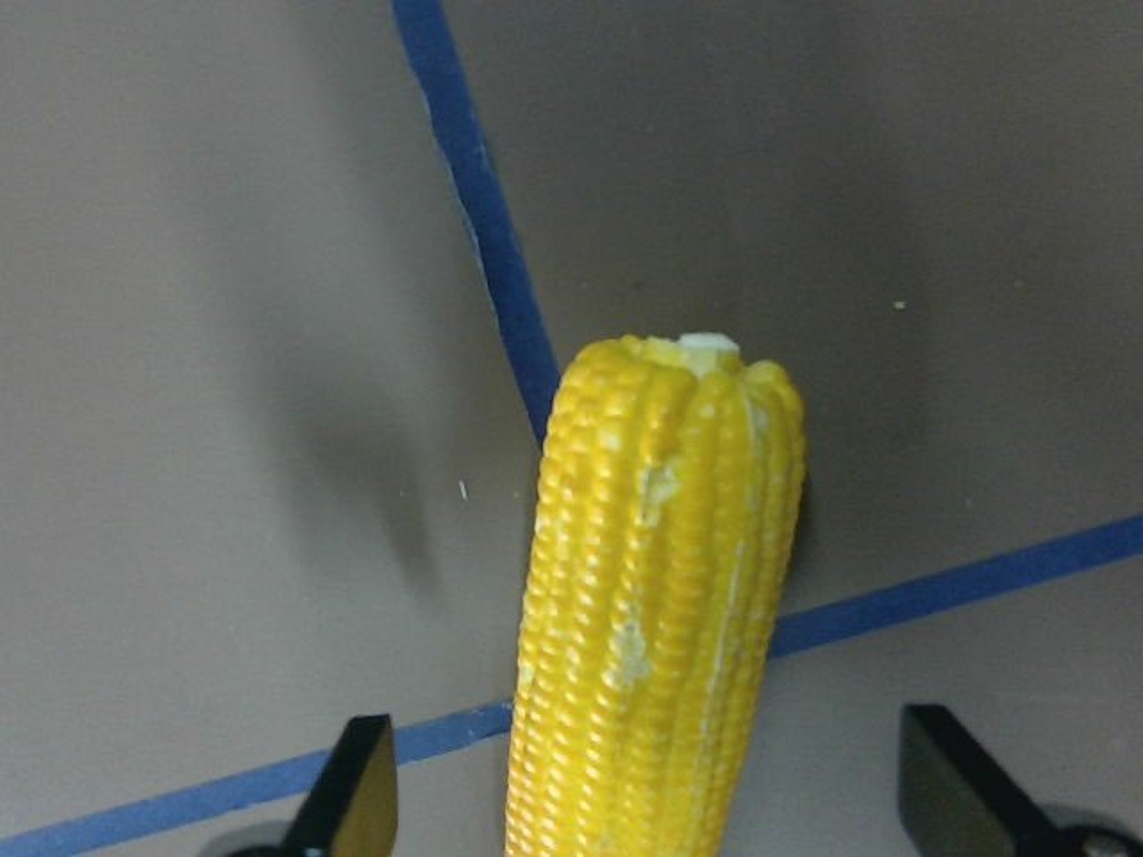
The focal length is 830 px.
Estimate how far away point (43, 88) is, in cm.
17.5
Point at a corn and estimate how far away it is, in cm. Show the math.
Position in the image: (654, 609)
Edges: (527, 585), (775, 616)
Size in the image = sqrt((775 - 527)^2 + (616 - 585)^2) = 250 px
Actual size ≈ 4.8 cm
Depth = focal length * actual size / size in the image = 830 * 4.8 / 250 = 15.9 cm
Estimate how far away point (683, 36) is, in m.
0.172
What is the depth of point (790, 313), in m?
0.184
